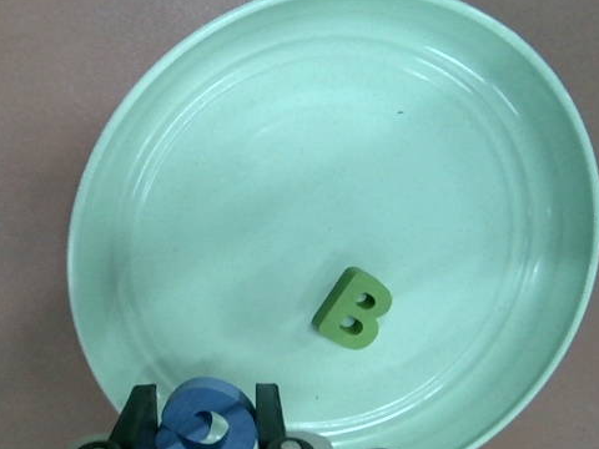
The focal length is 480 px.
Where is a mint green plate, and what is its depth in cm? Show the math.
Location: (371, 126)
Opposite edges: (91, 157), (594, 274)
Size in pixels = sqrt((594 - 91)**2 + (274 - 157)**2) = 516 px
Actual size ~ 19.0 cm
Distance from the camera = focal length * actual size / size in pixels = 480 * 19.0 / 516 = 17.7 cm
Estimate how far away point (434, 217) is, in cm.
19.6
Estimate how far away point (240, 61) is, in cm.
16.9
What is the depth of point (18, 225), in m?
0.19
